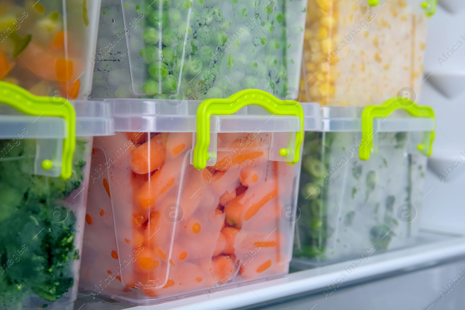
1. The container of peas at column 362, row 180 or the container lid at column 221, row 121: which one is nearer the camera?
container lid
2. Am I right that the spot at column 382, row 105 is closer to the camera than the spot at column 453, row 117, or not?
yep
3. What distance is the stacked container at column 192, row 197 from the camera at? (Unit: m)
0.440
